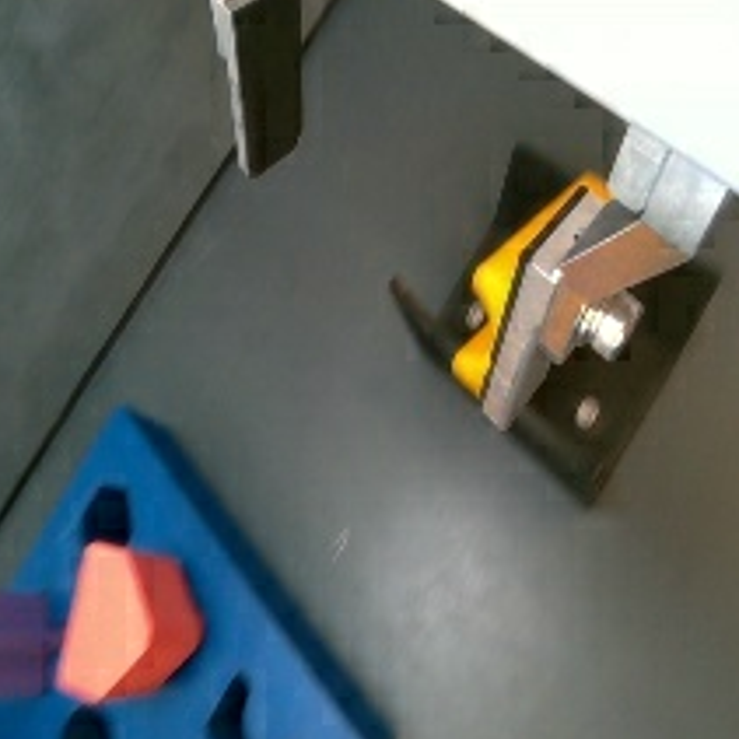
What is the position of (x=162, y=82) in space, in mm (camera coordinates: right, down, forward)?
(-158, -165, 409)

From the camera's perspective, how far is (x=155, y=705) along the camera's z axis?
296mm

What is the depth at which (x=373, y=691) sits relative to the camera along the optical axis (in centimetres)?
31.1

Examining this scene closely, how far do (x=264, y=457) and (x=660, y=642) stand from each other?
239 mm

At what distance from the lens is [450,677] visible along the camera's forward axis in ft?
0.99

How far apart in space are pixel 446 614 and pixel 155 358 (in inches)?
10.21

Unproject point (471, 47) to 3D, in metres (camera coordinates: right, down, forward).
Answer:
(0.073, -0.174, 0.396)

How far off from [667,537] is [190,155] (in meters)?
0.38

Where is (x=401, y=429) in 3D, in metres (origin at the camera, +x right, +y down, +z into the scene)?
(0.019, 0.028, 0.344)

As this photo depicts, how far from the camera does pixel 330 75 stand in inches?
16.96

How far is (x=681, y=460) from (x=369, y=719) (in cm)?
19.2

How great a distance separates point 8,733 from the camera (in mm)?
320

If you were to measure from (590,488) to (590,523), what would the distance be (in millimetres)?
49

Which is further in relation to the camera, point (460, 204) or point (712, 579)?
point (460, 204)

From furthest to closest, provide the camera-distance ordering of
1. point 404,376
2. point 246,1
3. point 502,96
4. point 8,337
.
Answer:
point 8,337
point 502,96
point 404,376
point 246,1

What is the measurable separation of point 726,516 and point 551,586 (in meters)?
0.09

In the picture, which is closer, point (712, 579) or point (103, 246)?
point (712, 579)

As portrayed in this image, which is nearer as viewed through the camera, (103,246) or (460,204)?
(460,204)

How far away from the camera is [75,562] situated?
335mm

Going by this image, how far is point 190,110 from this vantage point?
0.42 metres

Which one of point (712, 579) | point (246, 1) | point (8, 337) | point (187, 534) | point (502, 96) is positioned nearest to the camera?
point (246, 1)

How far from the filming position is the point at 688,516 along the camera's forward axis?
0.28m

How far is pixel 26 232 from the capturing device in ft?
1.30
